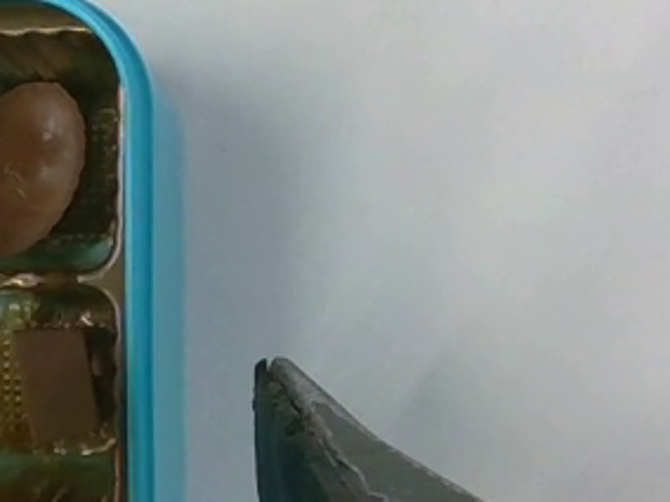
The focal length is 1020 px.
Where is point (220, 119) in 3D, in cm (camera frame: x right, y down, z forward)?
(-2.5, -2.9, 22.1)

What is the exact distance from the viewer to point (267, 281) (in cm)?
22.1

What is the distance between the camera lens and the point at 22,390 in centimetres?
19.5

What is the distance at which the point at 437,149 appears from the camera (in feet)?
0.735

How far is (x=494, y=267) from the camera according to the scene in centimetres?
22.4

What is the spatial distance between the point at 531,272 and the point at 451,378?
1.09 inches

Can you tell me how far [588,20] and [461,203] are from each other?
0.046 m

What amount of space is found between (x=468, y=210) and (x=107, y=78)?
82mm

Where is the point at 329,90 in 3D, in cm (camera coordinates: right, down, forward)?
(-0.2, -3.4, 22.3)

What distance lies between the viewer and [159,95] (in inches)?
8.67

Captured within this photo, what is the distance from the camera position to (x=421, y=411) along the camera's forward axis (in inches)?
8.75

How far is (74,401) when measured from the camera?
196 mm

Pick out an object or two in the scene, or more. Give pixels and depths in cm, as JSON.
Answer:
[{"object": "box", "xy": [142, 283], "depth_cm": 16.5}]

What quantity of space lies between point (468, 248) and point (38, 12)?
10.4 centimetres

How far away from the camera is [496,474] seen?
22.3 cm
